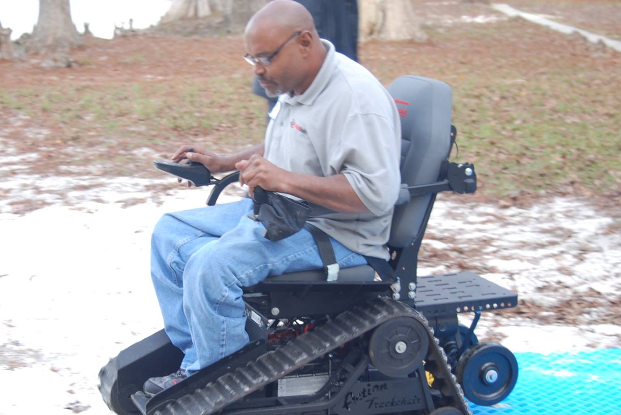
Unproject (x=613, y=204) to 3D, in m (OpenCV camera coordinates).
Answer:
(2.50, -0.02, 7.74)

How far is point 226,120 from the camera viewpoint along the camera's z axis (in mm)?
11021

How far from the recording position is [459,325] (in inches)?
157

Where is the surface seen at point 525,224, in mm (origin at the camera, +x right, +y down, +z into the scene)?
(1662, 137, 7202)

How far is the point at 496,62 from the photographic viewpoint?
16986mm

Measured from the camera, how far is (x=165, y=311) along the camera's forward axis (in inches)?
146

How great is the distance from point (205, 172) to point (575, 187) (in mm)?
5169

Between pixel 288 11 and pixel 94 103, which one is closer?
pixel 288 11

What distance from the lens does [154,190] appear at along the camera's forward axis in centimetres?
790

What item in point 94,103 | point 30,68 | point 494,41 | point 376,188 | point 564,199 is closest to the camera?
point 376,188

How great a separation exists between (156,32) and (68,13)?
6872 millimetres

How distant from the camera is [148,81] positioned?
1439cm

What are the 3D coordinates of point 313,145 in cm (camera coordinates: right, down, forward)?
(1, -24, 350)

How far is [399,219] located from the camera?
3666 mm

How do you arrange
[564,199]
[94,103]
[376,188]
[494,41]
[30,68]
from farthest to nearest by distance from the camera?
[494,41], [30,68], [94,103], [564,199], [376,188]

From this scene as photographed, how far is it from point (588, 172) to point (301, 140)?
582cm

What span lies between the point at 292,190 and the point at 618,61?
15108mm

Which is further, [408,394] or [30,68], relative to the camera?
[30,68]

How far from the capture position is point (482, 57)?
58.9 feet

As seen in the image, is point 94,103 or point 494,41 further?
point 494,41

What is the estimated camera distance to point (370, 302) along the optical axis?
3.61 m

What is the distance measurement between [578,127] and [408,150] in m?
7.42

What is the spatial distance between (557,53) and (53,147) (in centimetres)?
1190
